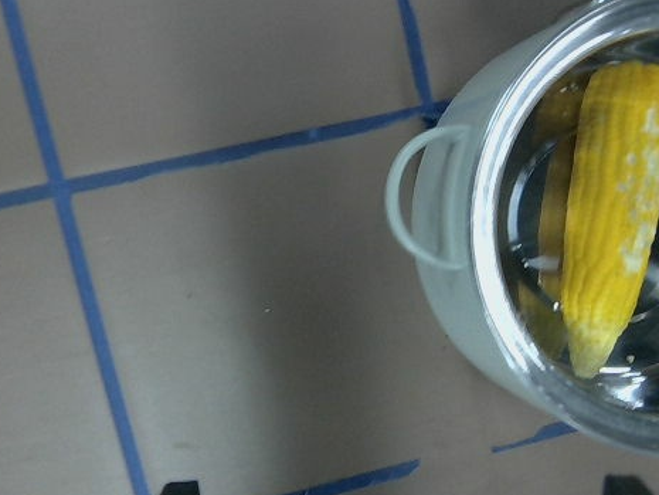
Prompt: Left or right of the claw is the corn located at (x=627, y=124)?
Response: From what I can see, right.

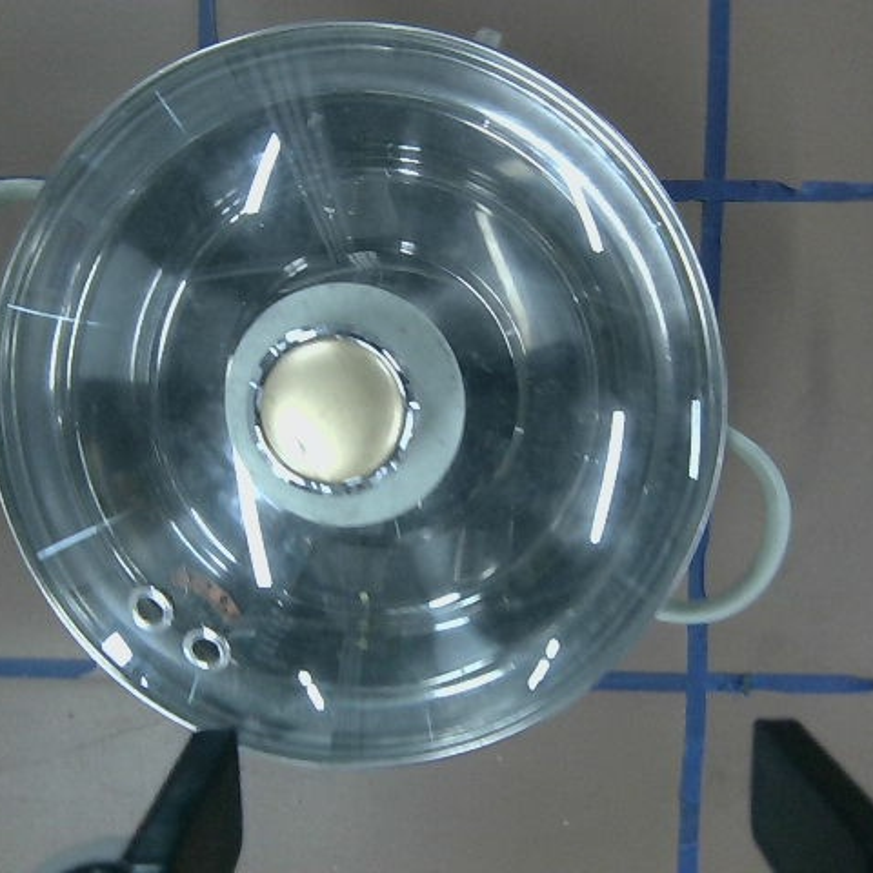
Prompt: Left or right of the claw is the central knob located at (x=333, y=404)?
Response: From what I can see, left.

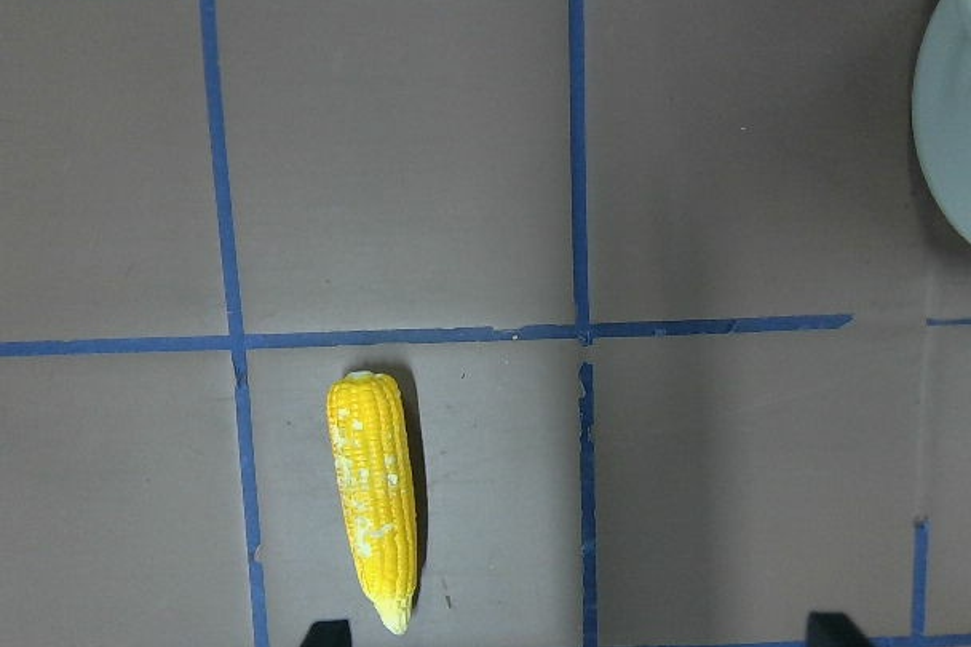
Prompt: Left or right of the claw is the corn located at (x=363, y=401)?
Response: From what I can see, left.

